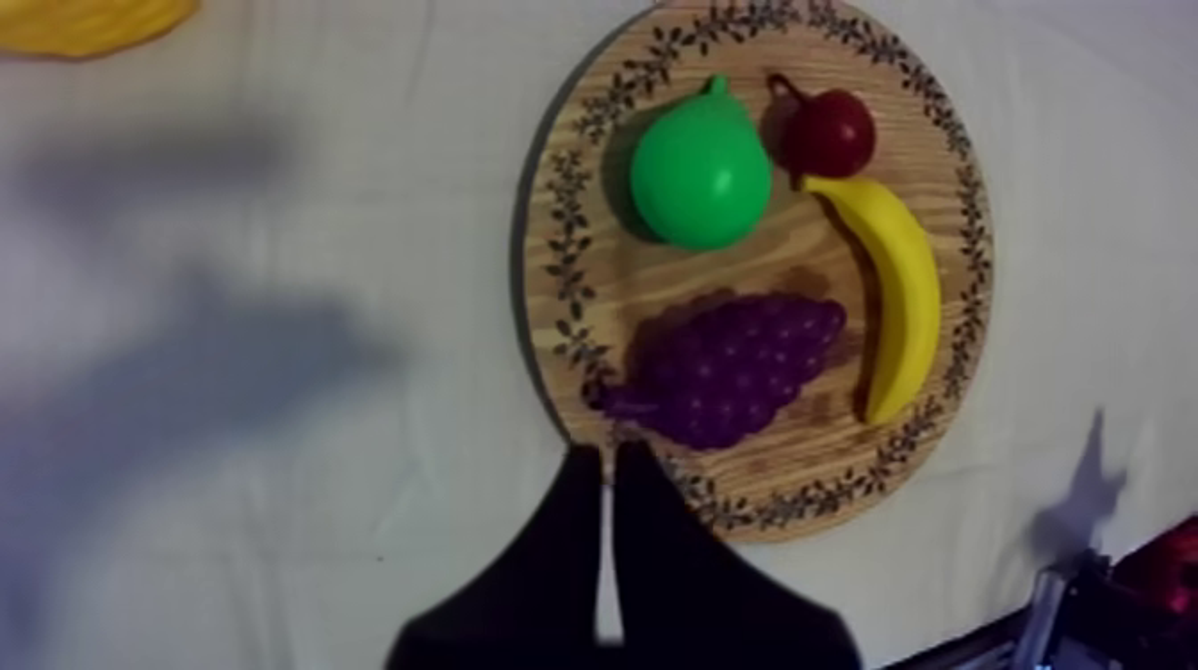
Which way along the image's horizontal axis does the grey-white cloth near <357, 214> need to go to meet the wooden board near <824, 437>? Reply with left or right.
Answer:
Right
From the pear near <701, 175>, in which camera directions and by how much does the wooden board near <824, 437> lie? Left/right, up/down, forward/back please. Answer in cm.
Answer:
Right 9.1 cm, down 13.6 cm and forward 9.3 cm
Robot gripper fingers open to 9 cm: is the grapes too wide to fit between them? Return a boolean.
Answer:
False
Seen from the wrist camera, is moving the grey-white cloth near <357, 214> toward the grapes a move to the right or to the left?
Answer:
Right
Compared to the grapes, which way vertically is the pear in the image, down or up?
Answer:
Up
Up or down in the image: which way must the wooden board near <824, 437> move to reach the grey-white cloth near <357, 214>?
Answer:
Up
